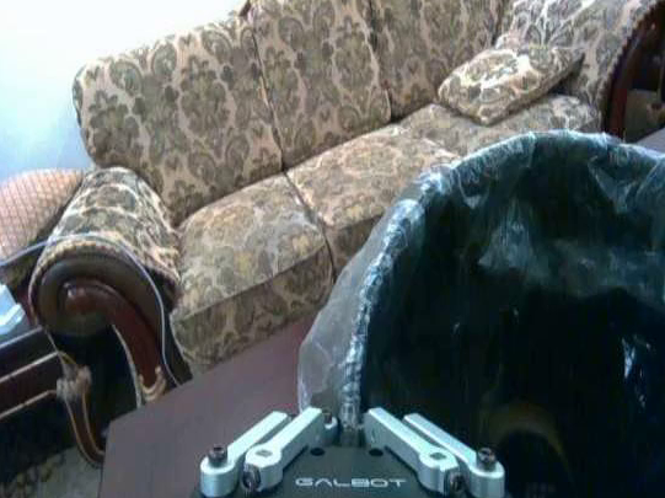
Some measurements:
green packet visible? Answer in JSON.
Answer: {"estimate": false}
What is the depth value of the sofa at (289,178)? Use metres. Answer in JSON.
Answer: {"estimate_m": 1.694}
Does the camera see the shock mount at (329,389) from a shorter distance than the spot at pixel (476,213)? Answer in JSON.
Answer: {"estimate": null}
